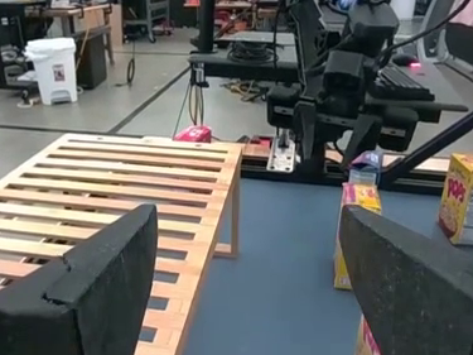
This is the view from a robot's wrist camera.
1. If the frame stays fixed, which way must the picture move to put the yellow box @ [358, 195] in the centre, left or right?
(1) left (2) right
1
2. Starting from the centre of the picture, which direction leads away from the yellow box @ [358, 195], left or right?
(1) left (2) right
1
